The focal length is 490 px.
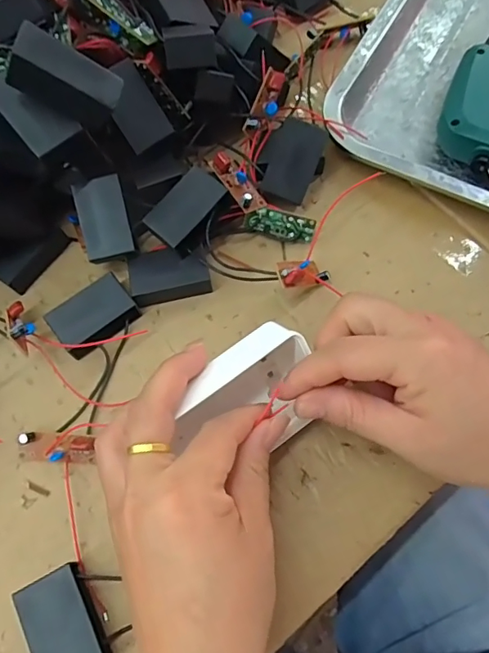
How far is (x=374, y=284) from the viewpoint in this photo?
299mm

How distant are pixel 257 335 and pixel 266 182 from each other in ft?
0.38

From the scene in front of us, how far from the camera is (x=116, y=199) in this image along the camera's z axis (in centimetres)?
28.7

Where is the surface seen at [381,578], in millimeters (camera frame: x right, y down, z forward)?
(114, 210, 405)

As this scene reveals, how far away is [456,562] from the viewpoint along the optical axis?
14.84 inches

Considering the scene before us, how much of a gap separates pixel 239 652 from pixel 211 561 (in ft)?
0.11

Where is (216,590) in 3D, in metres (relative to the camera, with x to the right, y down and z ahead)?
(-0.010, 0.097, 0.178)

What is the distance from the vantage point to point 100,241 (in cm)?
29.0

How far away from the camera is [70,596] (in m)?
0.23

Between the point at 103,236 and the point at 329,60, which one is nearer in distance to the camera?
the point at 103,236

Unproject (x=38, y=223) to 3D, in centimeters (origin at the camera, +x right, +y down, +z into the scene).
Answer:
(-12.7, -6.3, 29.8)

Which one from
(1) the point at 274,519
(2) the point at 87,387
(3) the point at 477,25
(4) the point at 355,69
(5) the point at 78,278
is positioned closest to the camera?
(1) the point at 274,519

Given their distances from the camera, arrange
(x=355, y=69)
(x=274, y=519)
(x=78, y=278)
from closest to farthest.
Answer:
(x=274, y=519), (x=78, y=278), (x=355, y=69)

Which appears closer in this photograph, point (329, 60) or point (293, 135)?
point (293, 135)

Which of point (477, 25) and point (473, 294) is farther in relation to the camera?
point (477, 25)

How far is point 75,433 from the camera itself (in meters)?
0.27

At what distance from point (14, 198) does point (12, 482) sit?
162mm

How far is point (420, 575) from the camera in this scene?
1.269 ft

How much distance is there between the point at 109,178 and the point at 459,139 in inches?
8.71

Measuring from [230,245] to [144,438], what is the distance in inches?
6.07

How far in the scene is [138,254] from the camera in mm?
300

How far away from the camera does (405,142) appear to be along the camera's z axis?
0.34 metres

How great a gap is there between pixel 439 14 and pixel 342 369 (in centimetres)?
33.2
